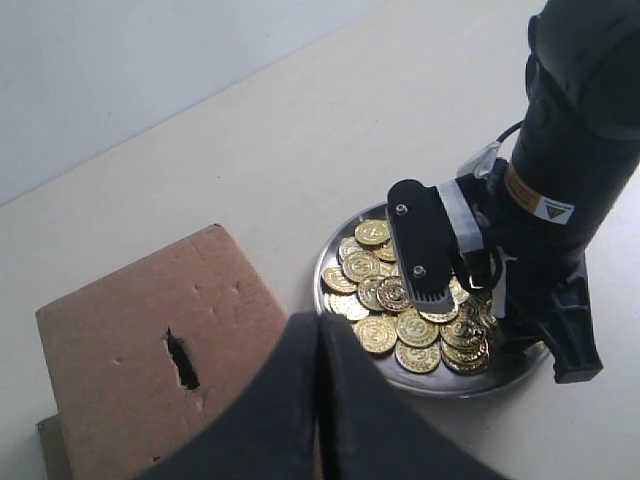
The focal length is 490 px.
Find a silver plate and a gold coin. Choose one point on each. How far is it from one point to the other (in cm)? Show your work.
Silver plate: at (505, 370), depth ≈ 36.3 cm
Gold coin: at (418, 360), depth ≈ 37.8 cm
Gap in the image plane ≈ 6.0 cm
Depth gap = 37.8 − 36.3 = 1.5 cm
Distance = √(gap in the image plane² + depth gap²) = √(6.0² + 1.5²) = 6.2 cm
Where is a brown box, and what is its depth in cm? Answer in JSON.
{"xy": [127, 410], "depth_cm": 26.5}
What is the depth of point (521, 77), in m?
0.646
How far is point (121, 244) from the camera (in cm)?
50.8
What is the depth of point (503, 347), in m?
0.367
